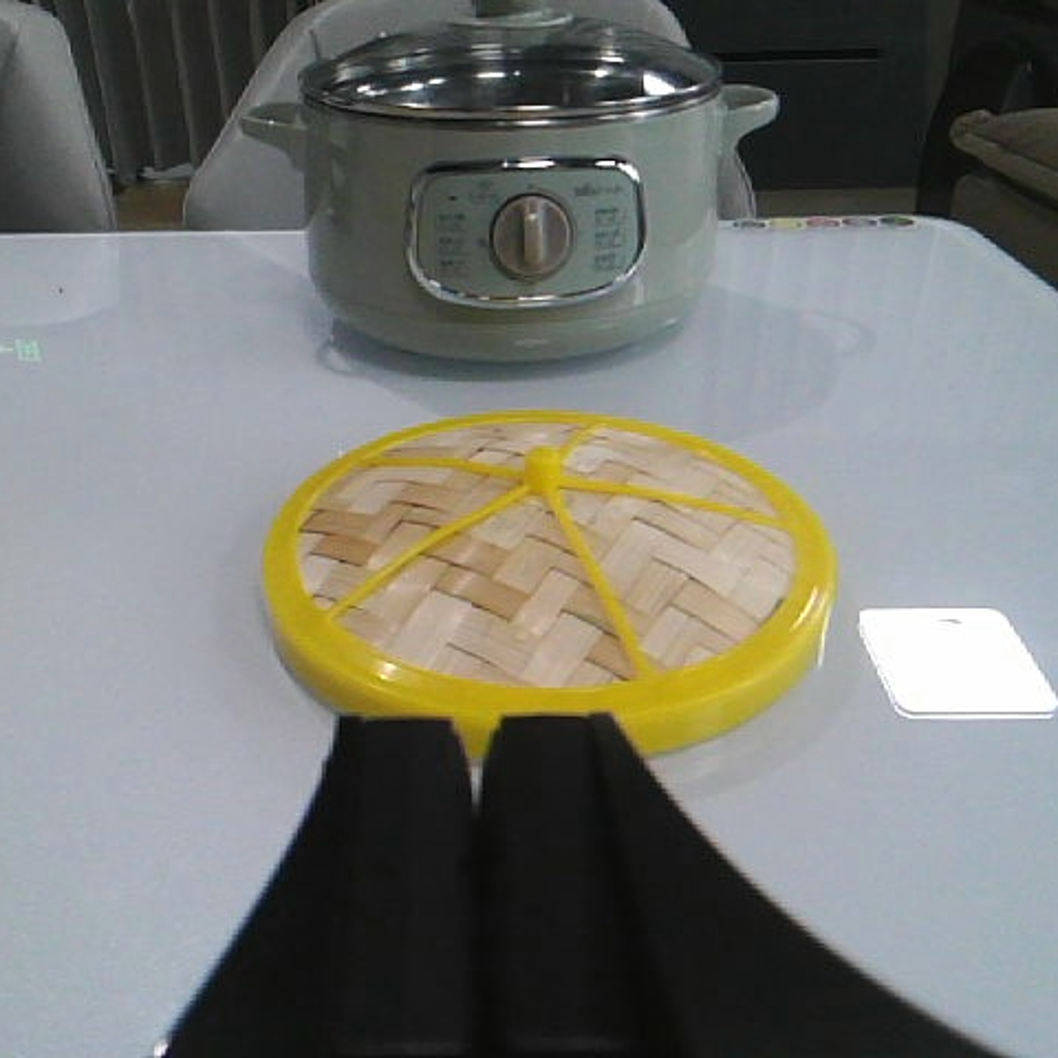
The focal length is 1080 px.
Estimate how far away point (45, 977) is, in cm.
28.6
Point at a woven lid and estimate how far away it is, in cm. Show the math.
Pixel: (474, 571)
Endpoints: (267, 585), (834, 578)
Span in the image = sqrt((834 - 267)**2 + (585 - 578)**2) = 567 px
Actual span ~ 21.0 cm
Distance from the camera = focal length * actual span / span in the image = 1080 * 21.0 / 567 = 40.0 cm
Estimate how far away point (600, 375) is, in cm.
61.4
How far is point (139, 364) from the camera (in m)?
0.639
